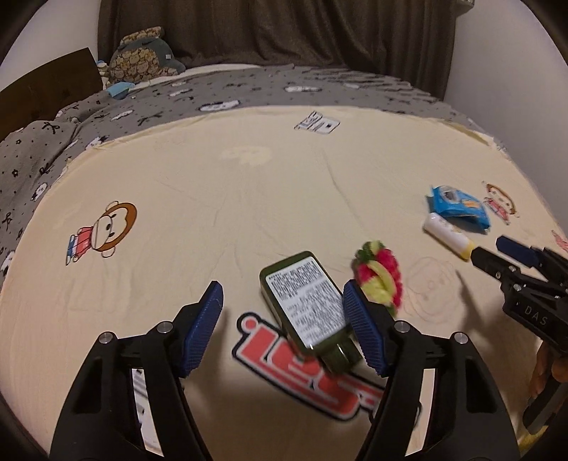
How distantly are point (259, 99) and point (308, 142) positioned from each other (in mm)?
236

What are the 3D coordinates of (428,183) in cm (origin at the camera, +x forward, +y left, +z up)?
(23.9, -18.8, 5.8)

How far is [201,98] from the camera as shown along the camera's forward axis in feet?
1.537

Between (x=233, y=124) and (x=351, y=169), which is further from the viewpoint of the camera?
(x=233, y=124)

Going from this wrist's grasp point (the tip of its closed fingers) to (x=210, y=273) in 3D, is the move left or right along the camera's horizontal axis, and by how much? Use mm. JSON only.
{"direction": "left", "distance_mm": 58}

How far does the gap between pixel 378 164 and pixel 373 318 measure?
0.766ft

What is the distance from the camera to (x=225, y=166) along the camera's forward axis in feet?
0.835

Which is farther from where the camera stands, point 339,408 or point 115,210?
point 115,210

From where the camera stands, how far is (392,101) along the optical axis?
18.64 inches

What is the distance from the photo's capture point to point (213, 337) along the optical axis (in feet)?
0.416

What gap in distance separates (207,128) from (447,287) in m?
0.398

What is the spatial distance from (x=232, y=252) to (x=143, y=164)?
232 millimetres

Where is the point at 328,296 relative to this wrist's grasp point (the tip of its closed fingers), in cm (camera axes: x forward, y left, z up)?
(-1.0, -2.6, -0.5)

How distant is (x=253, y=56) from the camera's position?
3.302 ft

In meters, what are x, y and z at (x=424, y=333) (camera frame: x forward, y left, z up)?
(0.124, -0.104, -0.079)

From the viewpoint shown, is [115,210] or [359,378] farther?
[115,210]

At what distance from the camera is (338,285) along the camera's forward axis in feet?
0.504

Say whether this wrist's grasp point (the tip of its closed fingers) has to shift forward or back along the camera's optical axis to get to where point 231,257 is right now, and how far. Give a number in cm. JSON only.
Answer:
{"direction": "forward", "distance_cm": 4.0}

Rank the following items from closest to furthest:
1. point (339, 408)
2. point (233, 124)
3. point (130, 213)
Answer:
1. point (339, 408)
2. point (130, 213)
3. point (233, 124)

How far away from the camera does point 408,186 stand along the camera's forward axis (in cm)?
23.2

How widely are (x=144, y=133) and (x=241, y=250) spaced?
0.366 meters

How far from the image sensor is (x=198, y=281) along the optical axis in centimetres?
15.6

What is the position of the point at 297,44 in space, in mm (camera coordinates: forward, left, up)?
(950, -74, 1080)

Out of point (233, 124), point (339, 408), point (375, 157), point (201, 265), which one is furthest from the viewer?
point (233, 124)

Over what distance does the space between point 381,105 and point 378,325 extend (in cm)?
53.5

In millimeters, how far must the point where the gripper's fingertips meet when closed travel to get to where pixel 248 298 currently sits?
34

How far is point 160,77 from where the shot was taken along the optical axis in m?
0.938
